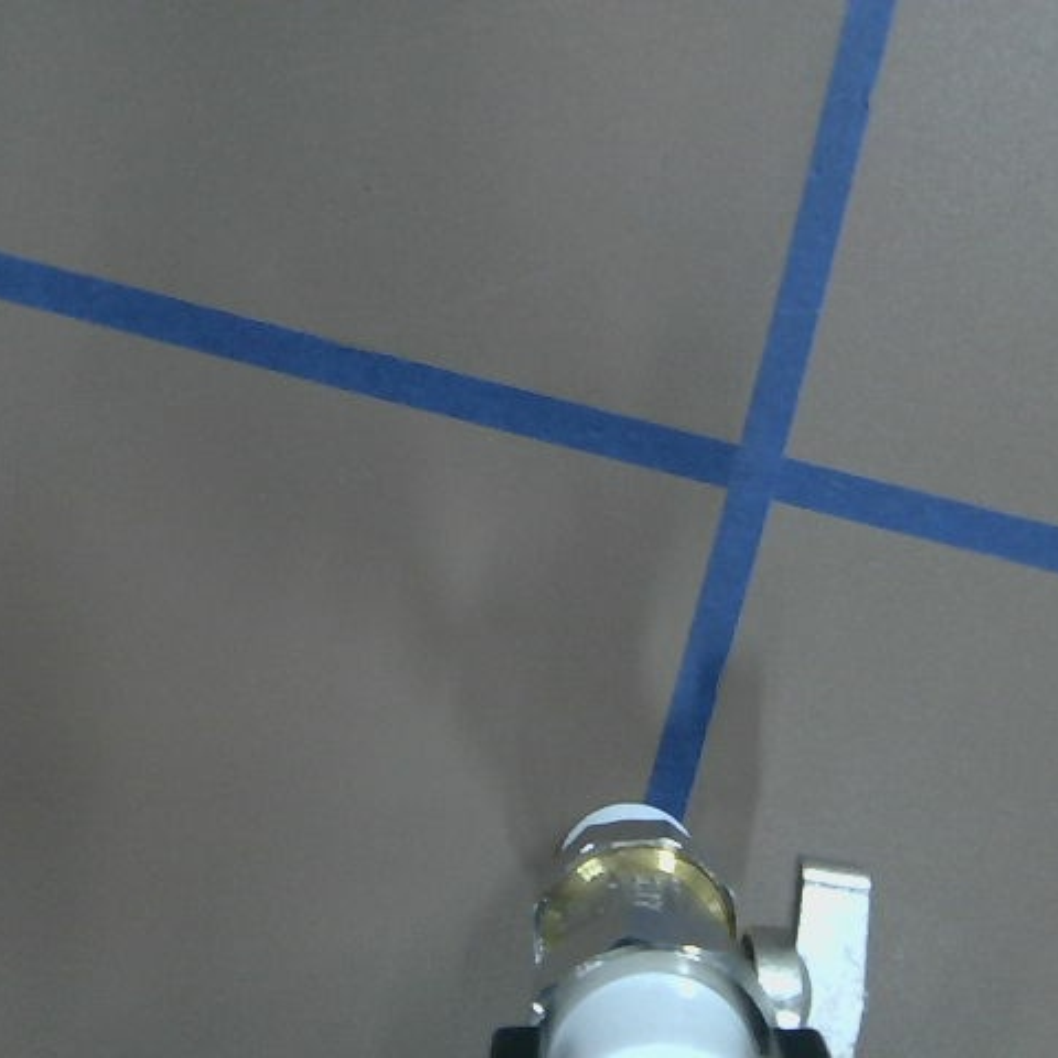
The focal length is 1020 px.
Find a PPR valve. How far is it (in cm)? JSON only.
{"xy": [646, 970], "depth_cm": 15.3}
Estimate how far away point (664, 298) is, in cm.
22.6
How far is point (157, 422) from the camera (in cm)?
23.2
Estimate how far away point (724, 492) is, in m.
0.23
